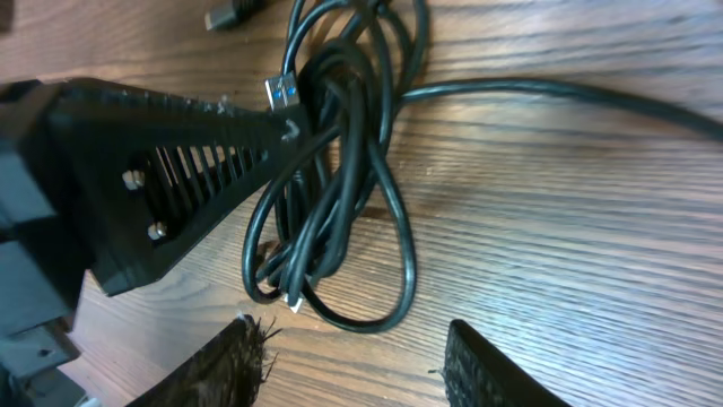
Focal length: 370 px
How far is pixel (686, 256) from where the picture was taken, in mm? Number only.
117
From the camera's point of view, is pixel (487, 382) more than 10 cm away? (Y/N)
N
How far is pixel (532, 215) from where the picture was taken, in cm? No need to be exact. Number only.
14
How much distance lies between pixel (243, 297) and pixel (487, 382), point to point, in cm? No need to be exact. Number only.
22
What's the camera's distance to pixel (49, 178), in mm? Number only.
93
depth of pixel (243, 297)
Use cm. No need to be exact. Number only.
25
